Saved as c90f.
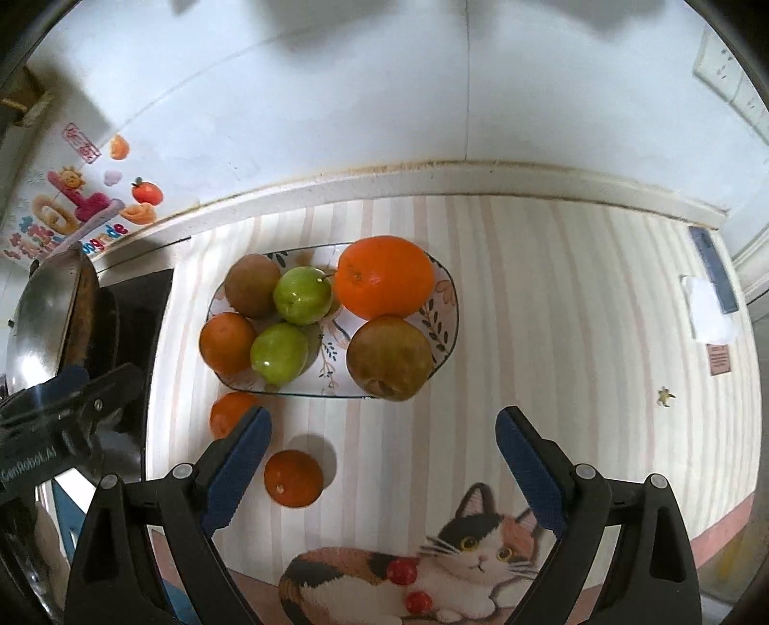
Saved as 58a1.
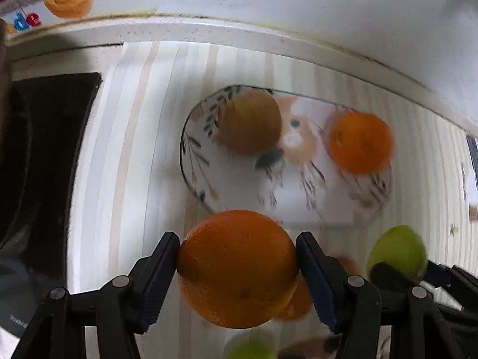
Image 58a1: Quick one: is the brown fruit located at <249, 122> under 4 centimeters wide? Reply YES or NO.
NO
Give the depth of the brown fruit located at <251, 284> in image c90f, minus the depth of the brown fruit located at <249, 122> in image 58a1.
5.4 centimeters
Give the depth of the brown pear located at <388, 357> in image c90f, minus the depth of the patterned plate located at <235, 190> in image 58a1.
-3.9 centimeters
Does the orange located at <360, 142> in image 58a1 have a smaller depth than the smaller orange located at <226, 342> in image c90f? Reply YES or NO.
YES
